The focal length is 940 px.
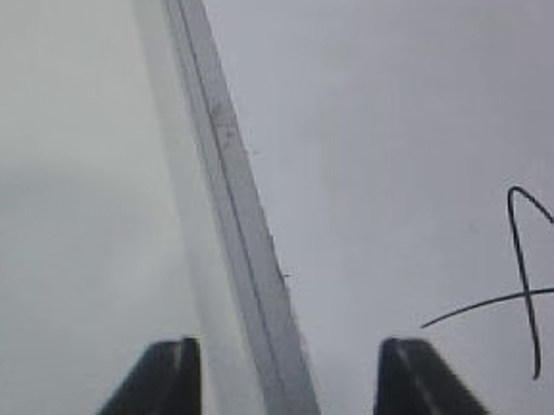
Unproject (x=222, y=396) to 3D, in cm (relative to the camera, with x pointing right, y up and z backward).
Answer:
(-2.2, -7.4, -37.5)

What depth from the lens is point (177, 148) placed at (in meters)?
0.46

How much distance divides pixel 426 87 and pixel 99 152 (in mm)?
163

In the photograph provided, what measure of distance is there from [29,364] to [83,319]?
2.8cm

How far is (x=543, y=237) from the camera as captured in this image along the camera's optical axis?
40.7 cm

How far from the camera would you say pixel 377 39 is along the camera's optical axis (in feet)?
1.60

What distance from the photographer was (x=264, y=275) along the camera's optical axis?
40.6 cm

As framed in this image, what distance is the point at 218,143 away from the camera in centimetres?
45.4

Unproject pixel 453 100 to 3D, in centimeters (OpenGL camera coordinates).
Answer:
(8.5, 5.2, -45.7)

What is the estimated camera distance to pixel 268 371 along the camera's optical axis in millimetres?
379

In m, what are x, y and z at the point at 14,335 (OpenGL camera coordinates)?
(-0.110, -0.053, -0.401)

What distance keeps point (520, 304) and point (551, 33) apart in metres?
0.16

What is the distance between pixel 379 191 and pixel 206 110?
0.326 ft

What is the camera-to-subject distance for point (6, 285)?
0.42 m

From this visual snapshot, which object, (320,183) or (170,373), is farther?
(320,183)

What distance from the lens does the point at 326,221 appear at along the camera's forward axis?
420mm

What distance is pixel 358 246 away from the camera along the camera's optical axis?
41.1 centimetres

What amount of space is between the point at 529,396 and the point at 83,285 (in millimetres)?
190

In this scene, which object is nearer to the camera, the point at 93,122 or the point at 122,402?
the point at 122,402

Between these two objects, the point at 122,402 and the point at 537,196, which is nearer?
the point at 122,402

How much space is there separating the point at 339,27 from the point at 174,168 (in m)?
0.12
